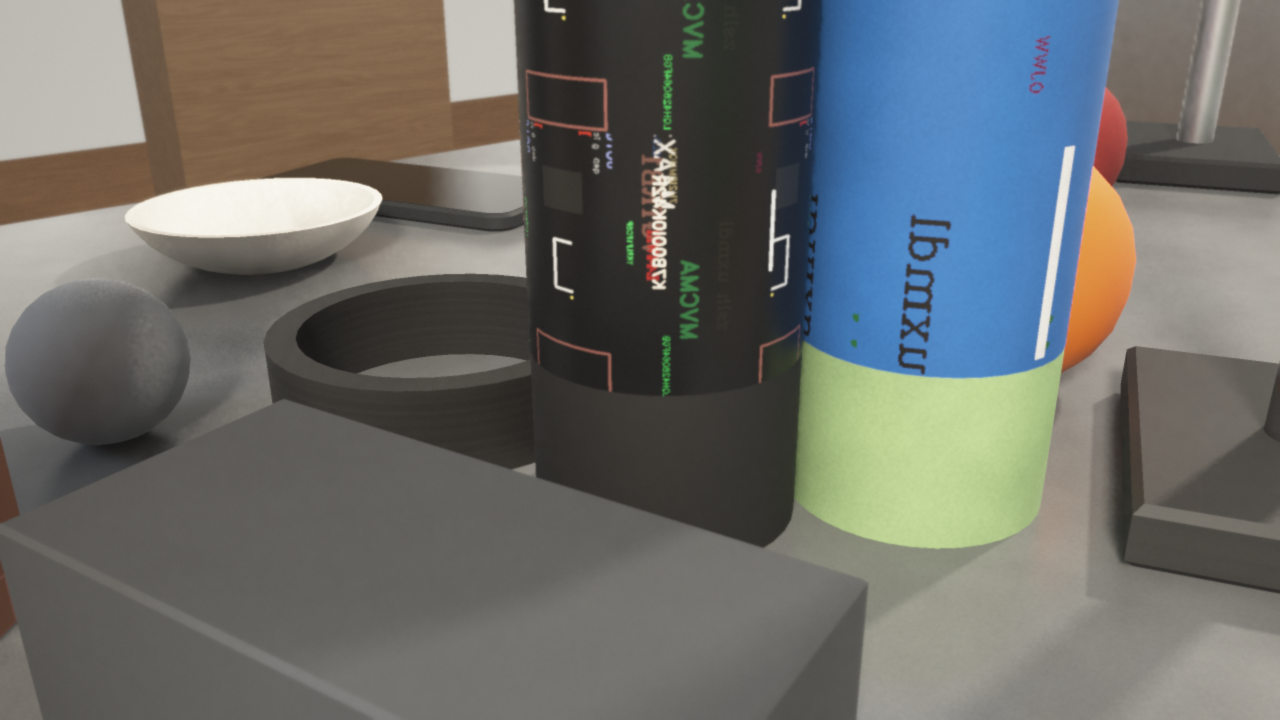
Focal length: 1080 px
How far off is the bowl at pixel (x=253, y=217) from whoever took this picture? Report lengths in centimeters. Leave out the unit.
46.5
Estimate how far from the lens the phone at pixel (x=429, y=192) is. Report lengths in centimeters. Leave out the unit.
51.1
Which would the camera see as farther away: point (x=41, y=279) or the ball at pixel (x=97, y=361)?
point (x=41, y=279)
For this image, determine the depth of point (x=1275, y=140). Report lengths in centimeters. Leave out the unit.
283.8
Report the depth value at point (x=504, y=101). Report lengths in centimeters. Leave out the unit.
572.2
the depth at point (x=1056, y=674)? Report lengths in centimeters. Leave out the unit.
19.4
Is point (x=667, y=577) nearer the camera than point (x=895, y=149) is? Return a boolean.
true
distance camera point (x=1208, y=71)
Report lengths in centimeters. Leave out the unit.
56.7
